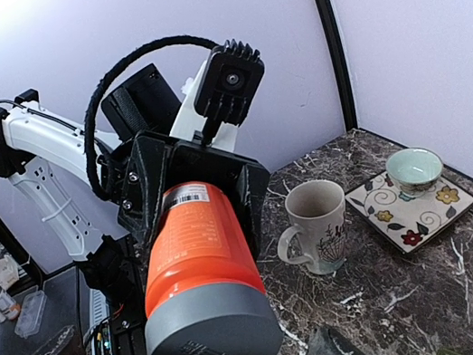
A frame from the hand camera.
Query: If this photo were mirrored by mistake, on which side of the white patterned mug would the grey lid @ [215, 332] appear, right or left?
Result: right
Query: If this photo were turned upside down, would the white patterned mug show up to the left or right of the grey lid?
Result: left
